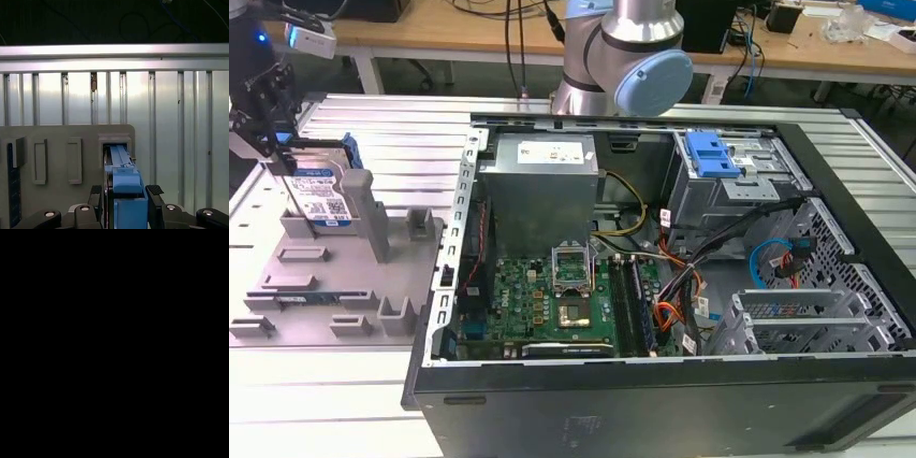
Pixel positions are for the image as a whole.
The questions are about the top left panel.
(1) Say the depth of the spot at pixel <178, 25>. Answer in inches. Format: JSON
Solution: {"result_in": 43.8}
(2) What is the depth value of the spot at pixel <196, 25> in inches? Format: JSON
Solution: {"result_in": 43.9}
(3) What distance separates the table at <204, 145> from the camera in inches? Format: JSON
Solution: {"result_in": 11.1}
(4) depth from camera for the spot at pixel <185, 111>
Answer in inches. Format: JSON
Solution: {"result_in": 11.1}
(5) Camera distance of the spot at pixel <104, 97> in inches? Format: JSON
Solution: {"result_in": 10.9}
(6) how far between the spot at pixel <196, 140> and the table at <204, 145>
Answer in inches. Format: JSON
Solution: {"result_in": 0.5}
